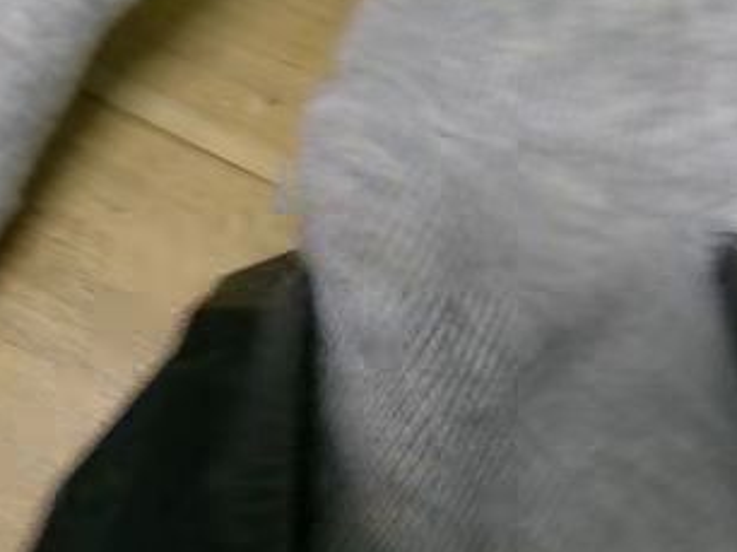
Query: From where this photo was taken, how far away is the point at (x=427, y=116)?
Result: About 9.9 cm.
Query: From where this photo was taken, how far away is the point at (x=668, y=37)?
Result: About 10.5 cm.
Query: From where this photo was taken, how far away is the point at (x=718, y=355)?
Result: About 9.2 cm.
Query: From where this photo was taken, how far away is the point at (x=675, y=126)?
Result: About 10.3 cm.
Query: From where this photo was taken, how far away is the point at (x=398, y=37)?
Result: About 10.7 cm.
